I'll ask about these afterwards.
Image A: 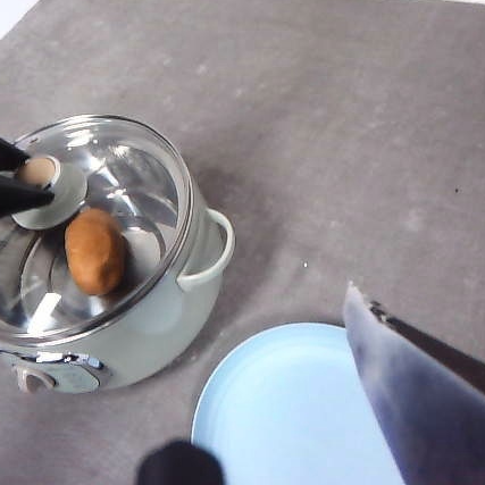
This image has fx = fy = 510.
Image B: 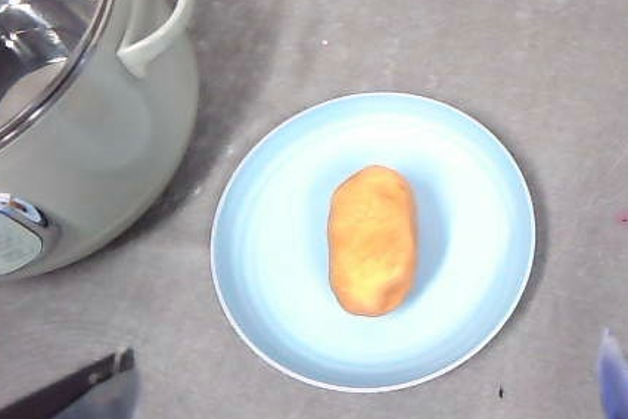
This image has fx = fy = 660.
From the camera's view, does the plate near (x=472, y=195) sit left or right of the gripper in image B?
right
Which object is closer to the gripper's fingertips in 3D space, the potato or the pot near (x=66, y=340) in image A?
the pot
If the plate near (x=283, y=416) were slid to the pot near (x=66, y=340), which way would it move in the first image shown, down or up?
up
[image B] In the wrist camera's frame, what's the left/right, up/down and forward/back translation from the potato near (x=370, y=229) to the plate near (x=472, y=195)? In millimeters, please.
65mm to the right; 22mm up; 55mm forward
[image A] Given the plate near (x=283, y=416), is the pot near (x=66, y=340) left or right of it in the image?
left
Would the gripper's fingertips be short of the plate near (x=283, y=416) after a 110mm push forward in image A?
yes
